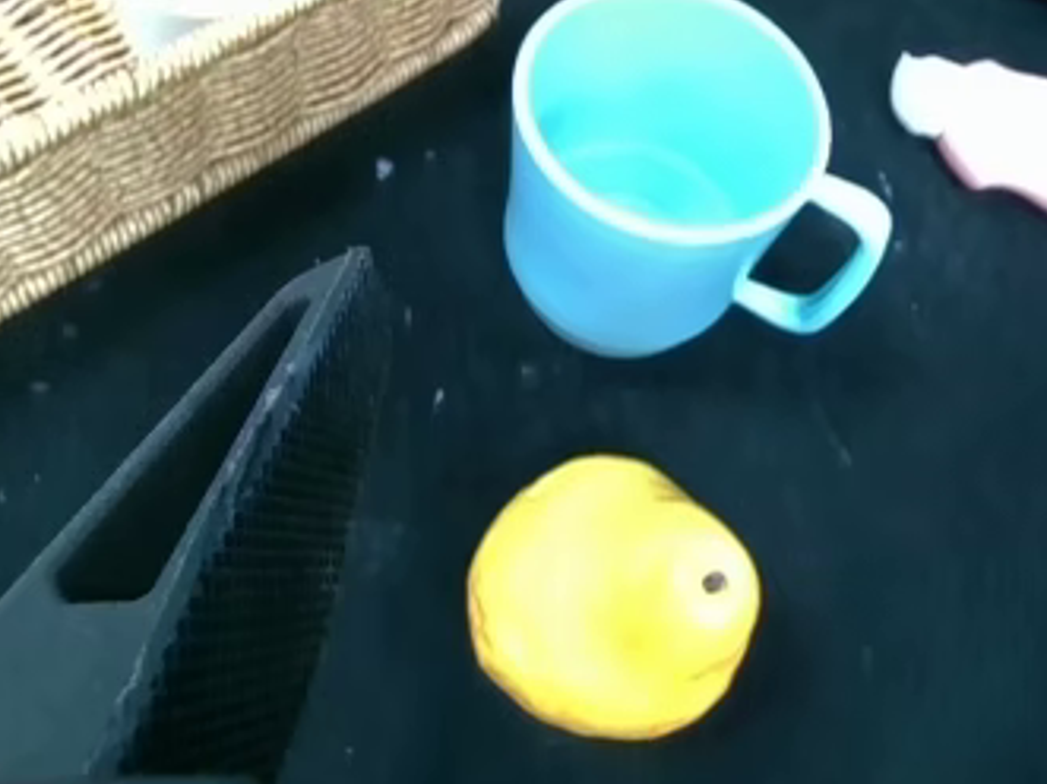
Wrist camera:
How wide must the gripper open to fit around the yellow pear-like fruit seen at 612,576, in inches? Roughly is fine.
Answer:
3 in
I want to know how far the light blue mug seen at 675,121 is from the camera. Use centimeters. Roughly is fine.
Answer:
31 cm
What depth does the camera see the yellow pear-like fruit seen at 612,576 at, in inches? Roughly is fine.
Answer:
9 in
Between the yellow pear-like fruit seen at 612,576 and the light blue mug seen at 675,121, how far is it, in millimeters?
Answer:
144 mm
